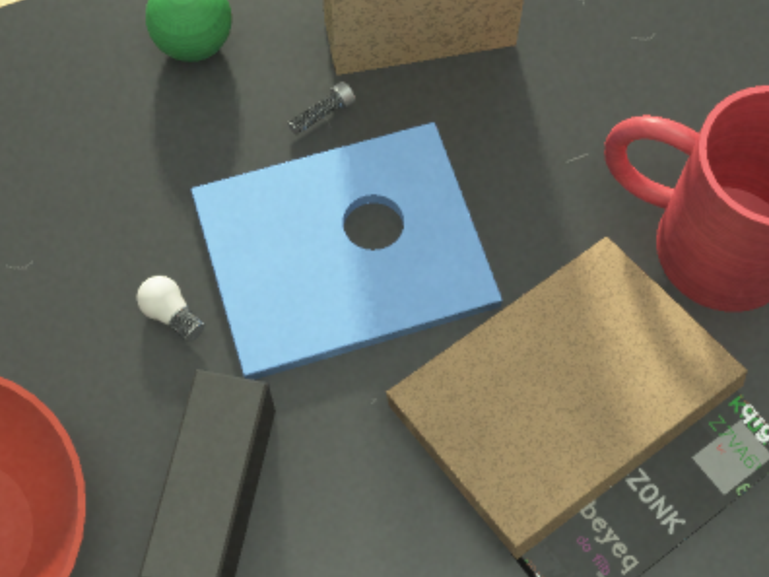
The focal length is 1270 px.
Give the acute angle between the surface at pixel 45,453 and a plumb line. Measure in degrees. 35
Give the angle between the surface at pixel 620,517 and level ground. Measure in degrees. 0
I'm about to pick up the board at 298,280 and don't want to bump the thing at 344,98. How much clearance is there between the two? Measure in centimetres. 1.5
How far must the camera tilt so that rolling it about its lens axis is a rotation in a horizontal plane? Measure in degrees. 23
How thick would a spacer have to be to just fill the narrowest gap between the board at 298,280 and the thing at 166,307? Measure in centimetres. 1.1
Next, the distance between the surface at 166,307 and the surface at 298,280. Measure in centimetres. 6.2
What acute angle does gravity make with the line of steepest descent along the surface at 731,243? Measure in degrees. 0
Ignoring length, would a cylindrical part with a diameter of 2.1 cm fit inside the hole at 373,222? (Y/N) Y
